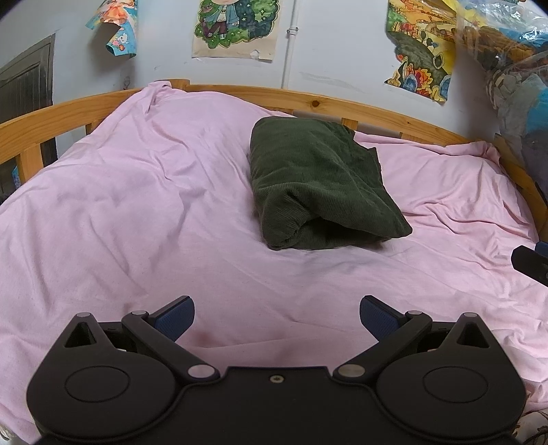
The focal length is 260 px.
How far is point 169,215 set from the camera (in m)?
0.332

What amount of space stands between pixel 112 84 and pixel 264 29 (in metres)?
0.558

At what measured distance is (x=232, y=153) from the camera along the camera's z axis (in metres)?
0.488

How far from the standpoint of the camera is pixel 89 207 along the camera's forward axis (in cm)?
23.5

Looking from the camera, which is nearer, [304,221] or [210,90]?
[304,221]

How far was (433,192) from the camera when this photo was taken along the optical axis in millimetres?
540

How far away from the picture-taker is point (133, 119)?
39.7 cm

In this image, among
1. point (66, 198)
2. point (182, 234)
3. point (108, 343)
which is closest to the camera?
point (108, 343)

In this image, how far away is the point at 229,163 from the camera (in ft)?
1.553

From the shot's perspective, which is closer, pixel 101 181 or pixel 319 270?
pixel 101 181

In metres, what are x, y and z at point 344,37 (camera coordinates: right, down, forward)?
(0.203, -0.608, 0.592)

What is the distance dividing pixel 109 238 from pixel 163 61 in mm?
717

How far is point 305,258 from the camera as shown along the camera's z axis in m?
0.400

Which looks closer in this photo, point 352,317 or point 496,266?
point 352,317

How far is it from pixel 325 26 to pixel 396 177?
511 millimetres

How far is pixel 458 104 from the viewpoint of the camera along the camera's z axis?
662 mm

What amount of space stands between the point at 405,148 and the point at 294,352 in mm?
658

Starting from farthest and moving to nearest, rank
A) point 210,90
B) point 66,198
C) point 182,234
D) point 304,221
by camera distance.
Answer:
point 210,90 > point 304,221 > point 182,234 > point 66,198

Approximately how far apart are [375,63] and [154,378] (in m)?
0.887

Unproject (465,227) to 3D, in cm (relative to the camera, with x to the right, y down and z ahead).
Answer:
(42.6, -2.3, 47.2)

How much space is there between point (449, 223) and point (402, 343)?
0.548 metres

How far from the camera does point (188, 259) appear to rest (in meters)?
0.326

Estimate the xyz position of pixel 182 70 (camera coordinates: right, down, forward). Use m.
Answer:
(-0.303, -0.532, 0.653)
